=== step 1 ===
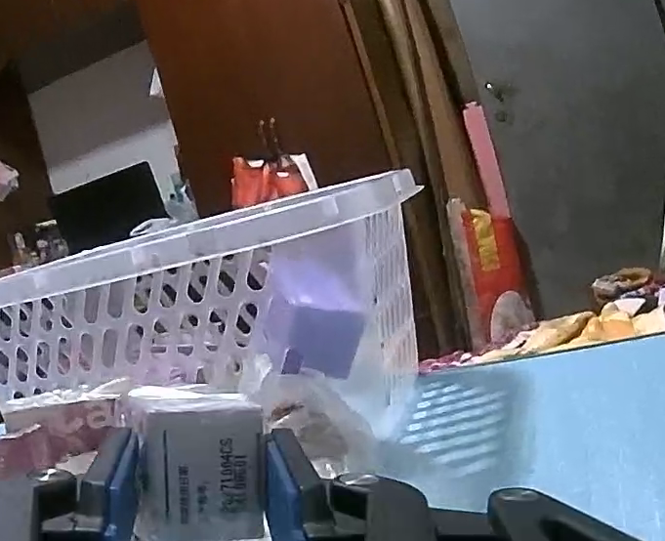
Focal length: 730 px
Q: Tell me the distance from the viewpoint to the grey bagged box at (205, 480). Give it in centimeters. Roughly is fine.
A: 13 cm.
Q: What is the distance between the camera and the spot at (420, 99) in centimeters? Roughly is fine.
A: 271 cm.
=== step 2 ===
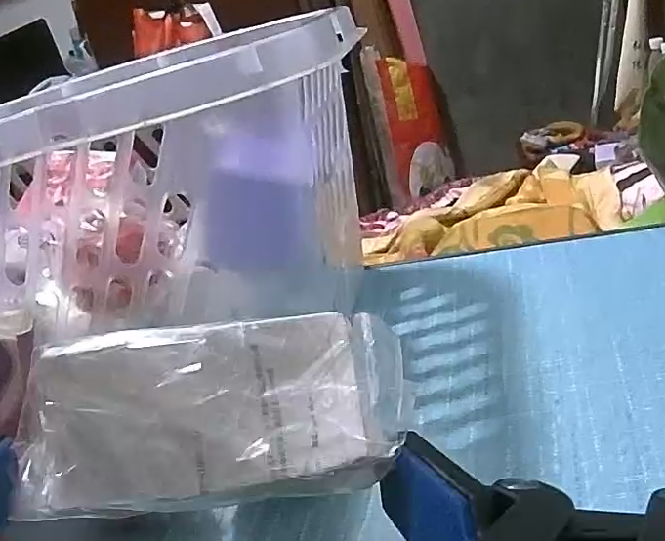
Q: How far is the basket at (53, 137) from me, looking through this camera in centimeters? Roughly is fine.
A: 21 cm.
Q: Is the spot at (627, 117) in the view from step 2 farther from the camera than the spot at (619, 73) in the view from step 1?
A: Nope.
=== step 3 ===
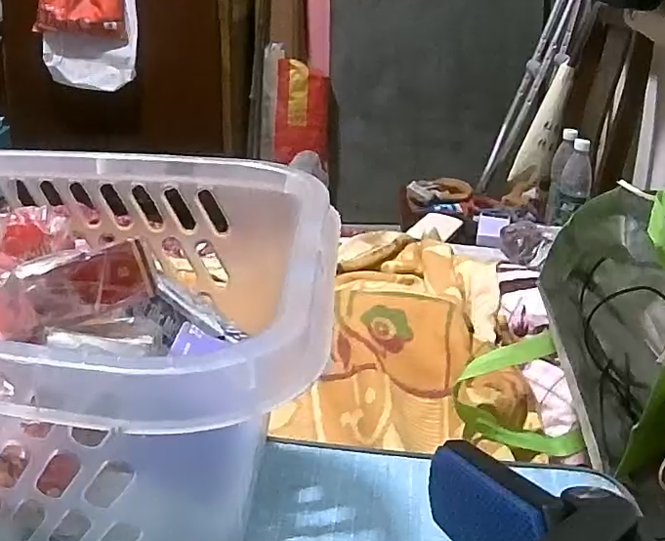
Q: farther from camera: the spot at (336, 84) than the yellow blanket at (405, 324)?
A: Yep.
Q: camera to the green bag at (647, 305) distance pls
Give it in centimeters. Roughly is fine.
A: 88 cm.
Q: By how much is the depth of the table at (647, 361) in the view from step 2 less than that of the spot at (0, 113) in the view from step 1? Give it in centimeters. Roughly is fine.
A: 308 cm.
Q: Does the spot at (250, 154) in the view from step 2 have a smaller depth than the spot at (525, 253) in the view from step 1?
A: Yep.
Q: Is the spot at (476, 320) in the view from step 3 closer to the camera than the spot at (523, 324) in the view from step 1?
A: Yep.
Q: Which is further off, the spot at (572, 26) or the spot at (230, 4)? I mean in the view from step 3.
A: The spot at (230, 4).
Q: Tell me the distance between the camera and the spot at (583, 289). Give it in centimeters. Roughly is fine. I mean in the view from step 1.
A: 263 cm.
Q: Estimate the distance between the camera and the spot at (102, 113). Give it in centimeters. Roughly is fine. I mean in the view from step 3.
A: 233 cm.
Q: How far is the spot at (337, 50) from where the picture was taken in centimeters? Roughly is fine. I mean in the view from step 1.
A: 245 cm.
